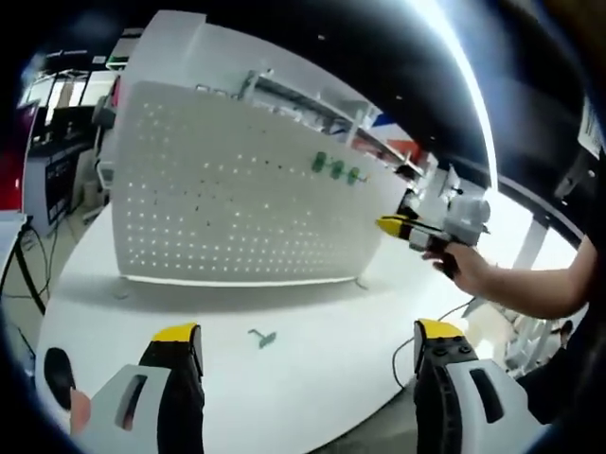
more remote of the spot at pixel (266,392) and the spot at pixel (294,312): the spot at pixel (294,312)
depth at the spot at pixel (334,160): 398 millimetres
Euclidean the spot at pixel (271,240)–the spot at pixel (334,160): 215 millimetres
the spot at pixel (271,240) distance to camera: 423 millimetres
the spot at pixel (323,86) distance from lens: 2489 millimetres
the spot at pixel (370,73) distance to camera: 2162 millimetres
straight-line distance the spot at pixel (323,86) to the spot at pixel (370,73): 764 millimetres
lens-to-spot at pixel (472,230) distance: 227 millimetres
